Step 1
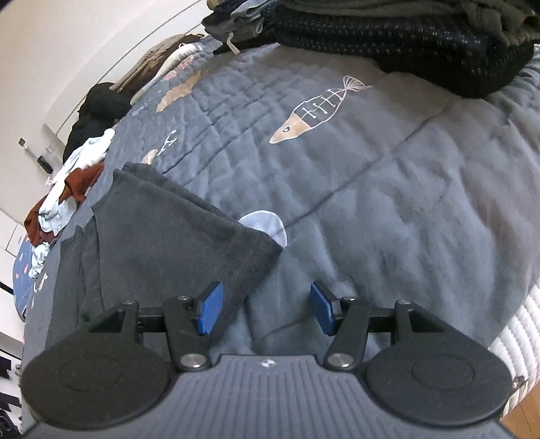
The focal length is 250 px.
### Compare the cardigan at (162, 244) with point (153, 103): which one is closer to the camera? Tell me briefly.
The cardigan at (162, 244) is nearer the lens.

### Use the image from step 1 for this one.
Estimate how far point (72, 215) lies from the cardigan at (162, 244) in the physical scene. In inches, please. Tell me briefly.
26.0in or so.

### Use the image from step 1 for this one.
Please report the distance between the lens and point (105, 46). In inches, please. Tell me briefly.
About 41.2in from the camera.

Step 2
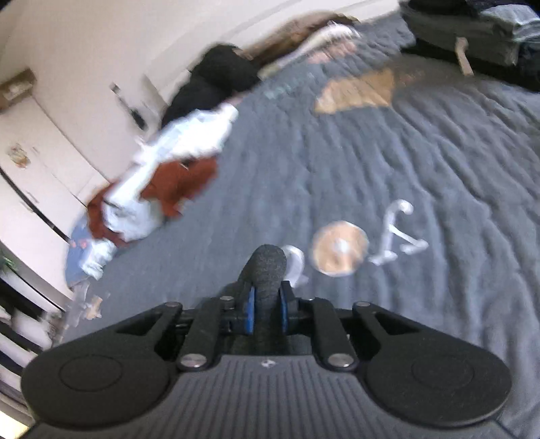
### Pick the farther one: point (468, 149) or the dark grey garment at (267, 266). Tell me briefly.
Point (468, 149) lies farther out.

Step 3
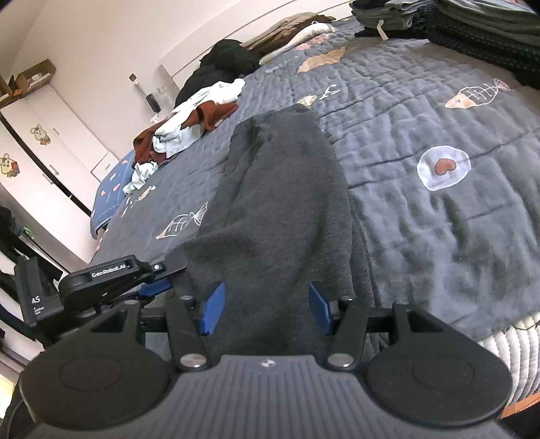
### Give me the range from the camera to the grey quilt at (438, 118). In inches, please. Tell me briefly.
Roughly 9.6in from the viewpoint.

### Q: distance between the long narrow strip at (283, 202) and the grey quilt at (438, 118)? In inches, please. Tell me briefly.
9.2in

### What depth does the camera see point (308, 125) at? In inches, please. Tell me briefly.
The depth is 14.2in.

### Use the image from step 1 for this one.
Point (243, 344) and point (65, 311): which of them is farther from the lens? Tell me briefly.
I'd go with point (65, 311).

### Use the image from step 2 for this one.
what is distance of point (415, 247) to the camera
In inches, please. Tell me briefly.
I'd say 7.4in.

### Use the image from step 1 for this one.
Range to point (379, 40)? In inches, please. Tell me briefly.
8.2in from the camera.

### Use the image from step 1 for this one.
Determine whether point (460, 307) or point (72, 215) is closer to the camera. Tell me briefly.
Should be point (460, 307).

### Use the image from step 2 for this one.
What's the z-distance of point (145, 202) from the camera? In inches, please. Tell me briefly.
Roughly 20.8in from the viewpoint.

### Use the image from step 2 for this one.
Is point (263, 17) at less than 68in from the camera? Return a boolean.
True

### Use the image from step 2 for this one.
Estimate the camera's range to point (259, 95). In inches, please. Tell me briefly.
Roughly 31.4in.

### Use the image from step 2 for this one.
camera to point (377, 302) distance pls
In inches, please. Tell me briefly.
7.0in from the camera.

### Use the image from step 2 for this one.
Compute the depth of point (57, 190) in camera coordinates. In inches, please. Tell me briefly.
Roughly 58.1in.

